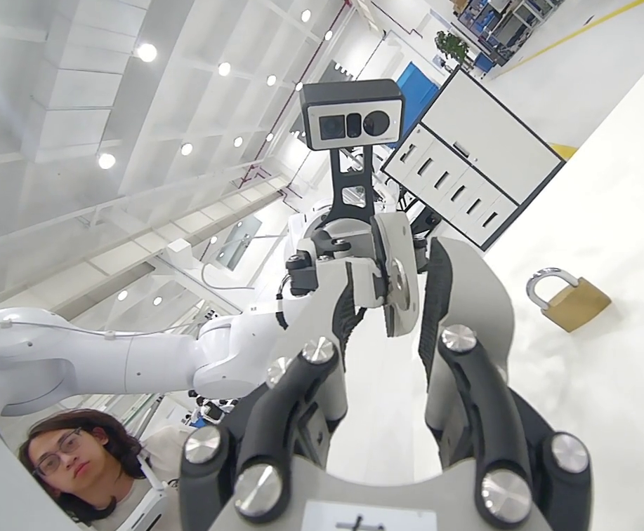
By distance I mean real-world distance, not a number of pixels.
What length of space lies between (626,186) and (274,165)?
242.07 inches

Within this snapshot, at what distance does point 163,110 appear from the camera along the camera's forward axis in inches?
162.74

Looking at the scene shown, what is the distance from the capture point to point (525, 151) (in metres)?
1.776

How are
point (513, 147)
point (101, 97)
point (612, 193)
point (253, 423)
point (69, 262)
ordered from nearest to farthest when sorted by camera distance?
point (253, 423)
point (612, 193)
point (513, 147)
point (101, 97)
point (69, 262)

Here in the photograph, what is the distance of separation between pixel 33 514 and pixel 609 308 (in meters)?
0.568

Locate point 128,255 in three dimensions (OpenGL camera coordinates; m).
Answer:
(-2.500, 0.143, -4.710)

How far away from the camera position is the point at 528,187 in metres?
1.847

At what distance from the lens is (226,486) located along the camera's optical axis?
0.229 ft

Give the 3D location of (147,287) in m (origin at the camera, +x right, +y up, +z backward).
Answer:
(-2.368, -0.294, -4.945)

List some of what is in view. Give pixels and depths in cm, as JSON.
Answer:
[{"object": "brass padlock", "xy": [572, 301], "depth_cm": 24.8}]

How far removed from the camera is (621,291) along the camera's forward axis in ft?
0.753

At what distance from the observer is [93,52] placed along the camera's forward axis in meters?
3.021

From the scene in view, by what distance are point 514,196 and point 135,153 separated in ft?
13.758

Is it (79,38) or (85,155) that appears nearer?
(79,38)

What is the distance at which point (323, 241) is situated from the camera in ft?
0.688

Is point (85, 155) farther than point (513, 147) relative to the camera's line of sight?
Yes

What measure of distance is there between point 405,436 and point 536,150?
6.443ft

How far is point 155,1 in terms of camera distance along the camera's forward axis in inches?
122.84
